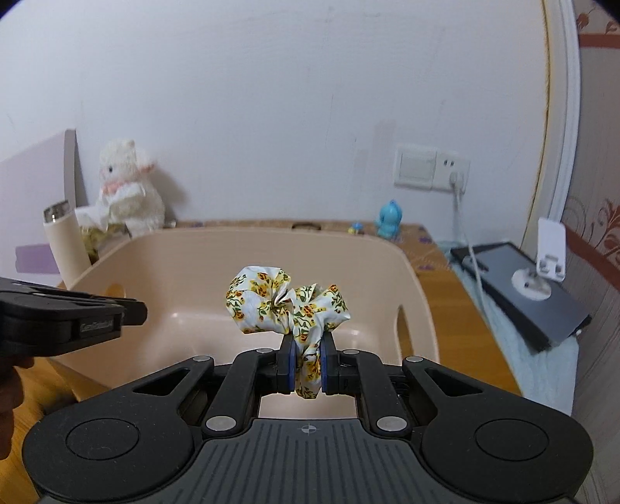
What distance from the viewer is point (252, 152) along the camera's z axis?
0.554 meters

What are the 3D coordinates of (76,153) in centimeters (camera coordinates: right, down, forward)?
(-61.6, -31.1, 52.5)

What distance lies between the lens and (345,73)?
461 millimetres

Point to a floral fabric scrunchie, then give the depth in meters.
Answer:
(283, 302), 0.139 meters

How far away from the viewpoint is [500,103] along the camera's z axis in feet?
1.495

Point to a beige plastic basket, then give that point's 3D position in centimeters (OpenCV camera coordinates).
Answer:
(411, 279), at (8.0, 0.6, 22.0)

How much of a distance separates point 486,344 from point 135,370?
16.56 inches

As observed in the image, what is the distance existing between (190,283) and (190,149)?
0.372 metres

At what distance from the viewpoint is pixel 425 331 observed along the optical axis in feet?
0.570

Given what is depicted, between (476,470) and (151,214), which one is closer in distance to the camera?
(476,470)

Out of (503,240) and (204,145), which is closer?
(204,145)

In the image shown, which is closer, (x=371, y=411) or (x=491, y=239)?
(x=371, y=411)

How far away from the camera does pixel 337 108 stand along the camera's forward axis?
1.645ft

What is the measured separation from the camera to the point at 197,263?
31.4 cm

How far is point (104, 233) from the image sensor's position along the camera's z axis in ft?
1.431

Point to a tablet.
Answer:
(510, 310)

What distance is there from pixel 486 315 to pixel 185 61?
77.0 centimetres

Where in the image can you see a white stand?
[543, 268]

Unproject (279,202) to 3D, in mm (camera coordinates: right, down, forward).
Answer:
(-68, -151, 613)

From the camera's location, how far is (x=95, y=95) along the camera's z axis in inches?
17.71

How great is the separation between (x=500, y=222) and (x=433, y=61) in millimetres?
422
